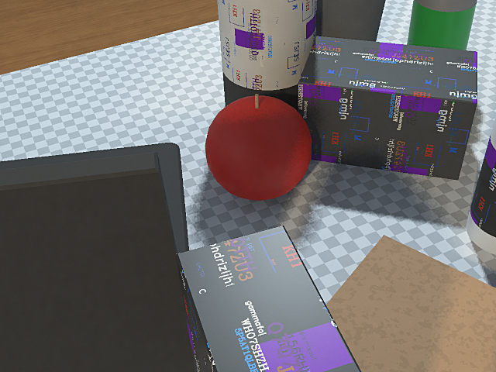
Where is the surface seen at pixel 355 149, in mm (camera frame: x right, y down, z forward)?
(81, -27, 473)

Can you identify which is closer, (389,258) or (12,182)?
(12,182)

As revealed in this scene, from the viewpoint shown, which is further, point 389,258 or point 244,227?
point 244,227

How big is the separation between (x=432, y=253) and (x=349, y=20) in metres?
0.20

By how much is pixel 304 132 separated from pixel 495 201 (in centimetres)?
13.0

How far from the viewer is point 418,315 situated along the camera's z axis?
1.156 ft

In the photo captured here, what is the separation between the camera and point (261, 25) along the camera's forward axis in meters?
0.46

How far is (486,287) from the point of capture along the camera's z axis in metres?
0.36

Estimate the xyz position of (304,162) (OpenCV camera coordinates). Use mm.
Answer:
(39, -16, 431)

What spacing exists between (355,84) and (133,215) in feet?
0.89

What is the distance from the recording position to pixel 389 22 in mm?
651

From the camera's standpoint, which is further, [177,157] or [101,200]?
[177,157]

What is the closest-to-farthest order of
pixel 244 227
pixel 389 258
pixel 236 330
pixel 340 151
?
pixel 236 330 < pixel 389 258 < pixel 244 227 < pixel 340 151

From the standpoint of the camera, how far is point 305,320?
7.33 inches

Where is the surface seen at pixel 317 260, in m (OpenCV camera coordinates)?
(0.046, 0.049, 0.415)

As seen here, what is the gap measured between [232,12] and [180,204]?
145mm

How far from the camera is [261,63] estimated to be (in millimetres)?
479

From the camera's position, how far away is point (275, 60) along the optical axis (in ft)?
1.57

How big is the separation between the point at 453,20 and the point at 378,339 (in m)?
0.29

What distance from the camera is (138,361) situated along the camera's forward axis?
0.32m

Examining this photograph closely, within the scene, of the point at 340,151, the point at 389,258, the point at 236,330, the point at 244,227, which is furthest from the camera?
the point at 340,151

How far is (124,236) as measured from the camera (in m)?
0.22

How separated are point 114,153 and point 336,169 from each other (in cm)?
17.2
